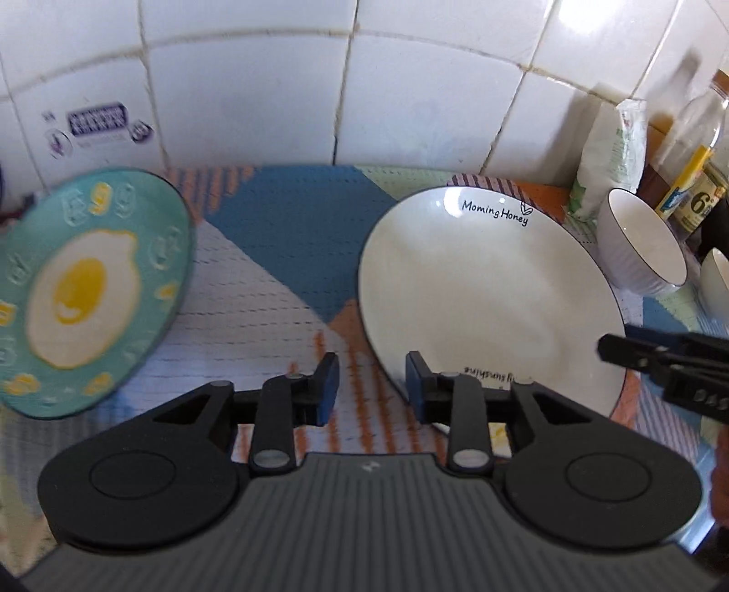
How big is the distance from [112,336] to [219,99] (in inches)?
7.41

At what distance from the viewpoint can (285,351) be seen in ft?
0.638

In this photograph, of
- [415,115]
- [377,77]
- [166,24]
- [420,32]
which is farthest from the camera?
[415,115]

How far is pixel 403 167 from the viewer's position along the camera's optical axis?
30.4 centimetres

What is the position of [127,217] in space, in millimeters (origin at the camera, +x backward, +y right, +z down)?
(-216, -191, -49)

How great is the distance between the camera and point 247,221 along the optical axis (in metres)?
0.244

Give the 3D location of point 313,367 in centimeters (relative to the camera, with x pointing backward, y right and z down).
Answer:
(-19.2, -3.3, 5.1)

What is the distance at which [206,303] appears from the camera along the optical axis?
0.202m

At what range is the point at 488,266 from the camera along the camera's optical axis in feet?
0.815

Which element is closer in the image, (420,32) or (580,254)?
(420,32)

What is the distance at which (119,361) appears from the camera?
6.16 inches

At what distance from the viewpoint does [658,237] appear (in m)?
0.272

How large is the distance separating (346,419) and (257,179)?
198 mm

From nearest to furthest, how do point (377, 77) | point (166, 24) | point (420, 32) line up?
point (166, 24) → point (420, 32) → point (377, 77)

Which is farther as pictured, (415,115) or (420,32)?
(415,115)

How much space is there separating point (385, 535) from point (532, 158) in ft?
1.214

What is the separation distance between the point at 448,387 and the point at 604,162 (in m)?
0.321

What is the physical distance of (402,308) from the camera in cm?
19.3

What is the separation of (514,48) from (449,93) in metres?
0.072

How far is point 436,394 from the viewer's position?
101 millimetres

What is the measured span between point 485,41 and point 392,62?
7.9 cm

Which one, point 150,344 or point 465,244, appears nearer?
point 150,344

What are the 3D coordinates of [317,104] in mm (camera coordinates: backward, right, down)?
(-242, -42, -139)
